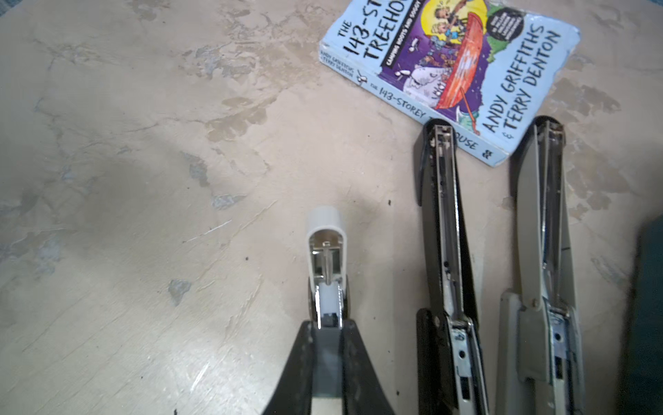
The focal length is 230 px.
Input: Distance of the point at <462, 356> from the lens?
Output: Roughly 0.137 m from the viewpoint.
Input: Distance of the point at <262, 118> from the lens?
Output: Roughly 0.222 m from the viewpoint.
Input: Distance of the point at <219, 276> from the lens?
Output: Roughly 0.176 m from the viewpoint.
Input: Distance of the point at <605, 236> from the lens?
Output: Roughly 0.186 m from the viewpoint.
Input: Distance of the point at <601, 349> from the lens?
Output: Roughly 0.160 m from the viewpoint.
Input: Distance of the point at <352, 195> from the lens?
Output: Roughly 0.198 m from the viewpoint.
